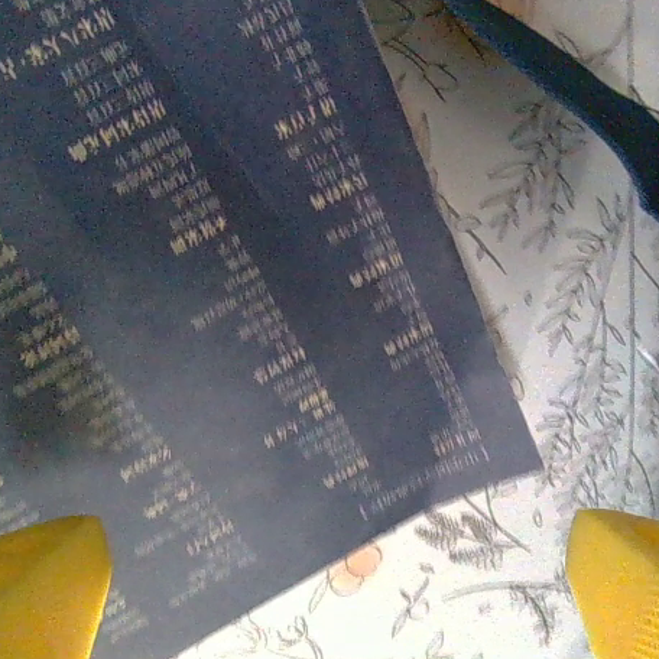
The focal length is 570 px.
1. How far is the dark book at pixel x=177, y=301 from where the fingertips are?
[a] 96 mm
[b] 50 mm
[b] 50 mm
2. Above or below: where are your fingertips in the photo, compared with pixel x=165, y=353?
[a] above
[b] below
[b] below
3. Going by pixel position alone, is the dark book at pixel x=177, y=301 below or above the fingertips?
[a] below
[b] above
[b] above
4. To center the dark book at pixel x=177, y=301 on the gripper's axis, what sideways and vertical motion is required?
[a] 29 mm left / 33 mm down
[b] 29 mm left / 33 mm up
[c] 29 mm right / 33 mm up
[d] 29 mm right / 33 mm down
[b] 29 mm left / 33 mm up
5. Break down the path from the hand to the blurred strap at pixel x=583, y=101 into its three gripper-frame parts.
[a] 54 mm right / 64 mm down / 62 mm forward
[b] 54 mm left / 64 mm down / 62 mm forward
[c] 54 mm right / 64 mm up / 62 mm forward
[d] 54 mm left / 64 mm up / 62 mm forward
[c] 54 mm right / 64 mm up / 62 mm forward
